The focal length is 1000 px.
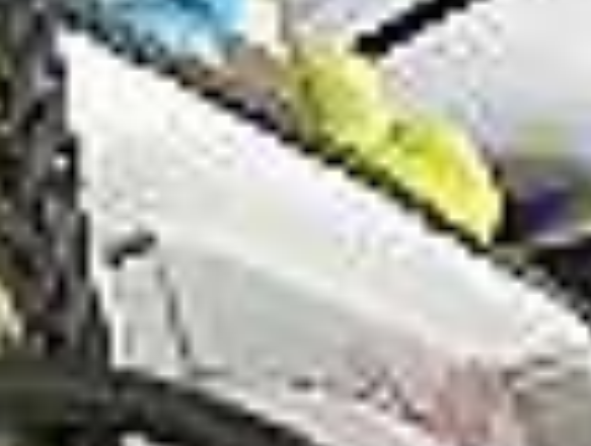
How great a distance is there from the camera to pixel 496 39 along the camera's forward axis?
1.067m

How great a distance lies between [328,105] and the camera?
28.16 inches

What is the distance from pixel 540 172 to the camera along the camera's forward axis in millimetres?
1335

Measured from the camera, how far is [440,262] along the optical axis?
0.360 m

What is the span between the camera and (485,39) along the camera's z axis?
1065 mm

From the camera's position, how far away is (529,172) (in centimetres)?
133.1

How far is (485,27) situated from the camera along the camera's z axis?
41.39 inches

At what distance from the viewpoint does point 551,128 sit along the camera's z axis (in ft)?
4.051

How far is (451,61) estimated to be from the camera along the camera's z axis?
1.092m
